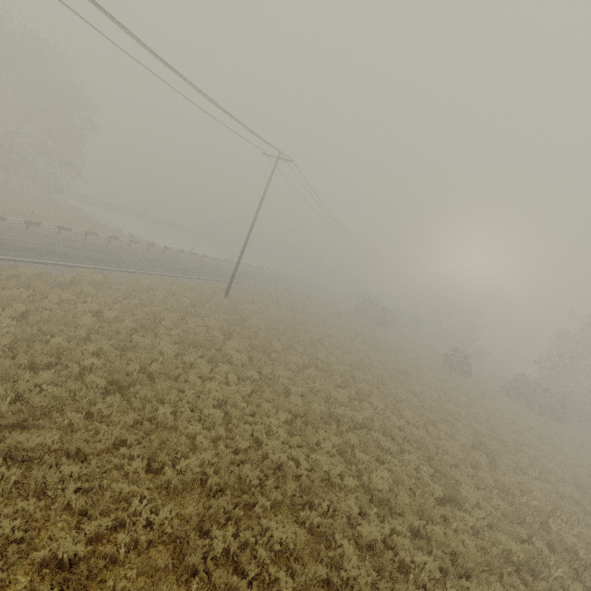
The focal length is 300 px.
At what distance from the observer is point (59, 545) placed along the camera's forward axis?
16.1ft

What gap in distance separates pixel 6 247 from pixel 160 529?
1818 cm

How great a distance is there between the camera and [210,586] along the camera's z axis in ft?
17.4

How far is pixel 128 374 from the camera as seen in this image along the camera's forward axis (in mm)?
10188

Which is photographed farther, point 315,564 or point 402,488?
point 402,488

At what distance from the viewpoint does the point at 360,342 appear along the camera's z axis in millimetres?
28219

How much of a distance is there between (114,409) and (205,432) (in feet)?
8.44

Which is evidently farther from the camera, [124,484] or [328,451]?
[328,451]

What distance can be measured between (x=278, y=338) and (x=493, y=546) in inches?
547

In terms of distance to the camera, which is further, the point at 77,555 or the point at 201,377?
the point at 201,377

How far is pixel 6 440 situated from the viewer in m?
5.93

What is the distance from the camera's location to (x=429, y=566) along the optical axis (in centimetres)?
697

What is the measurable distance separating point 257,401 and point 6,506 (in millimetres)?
7006

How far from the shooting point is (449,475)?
463 inches

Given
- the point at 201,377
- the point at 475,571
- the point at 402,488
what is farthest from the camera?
the point at 201,377

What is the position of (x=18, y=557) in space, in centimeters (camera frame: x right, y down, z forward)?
(-425, 401, 453)

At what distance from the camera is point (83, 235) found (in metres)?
26.1

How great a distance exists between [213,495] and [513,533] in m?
9.95

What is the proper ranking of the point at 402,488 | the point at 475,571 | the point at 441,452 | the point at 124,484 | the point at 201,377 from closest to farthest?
the point at 124,484
the point at 475,571
the point at 402,488
the point at 201,377
the point at 441,452

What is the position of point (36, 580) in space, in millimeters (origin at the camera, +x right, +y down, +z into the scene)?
(-3797, 4176, 4332)
